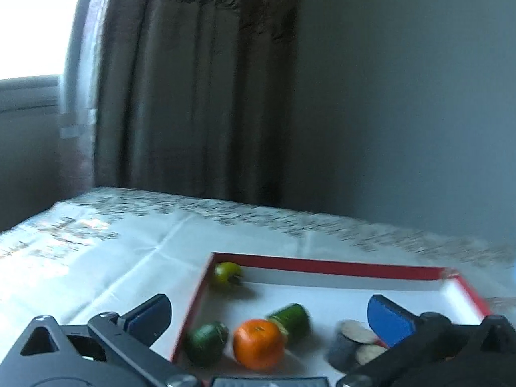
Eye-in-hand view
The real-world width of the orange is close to 4 centimeters.
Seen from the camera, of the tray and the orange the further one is the tray.
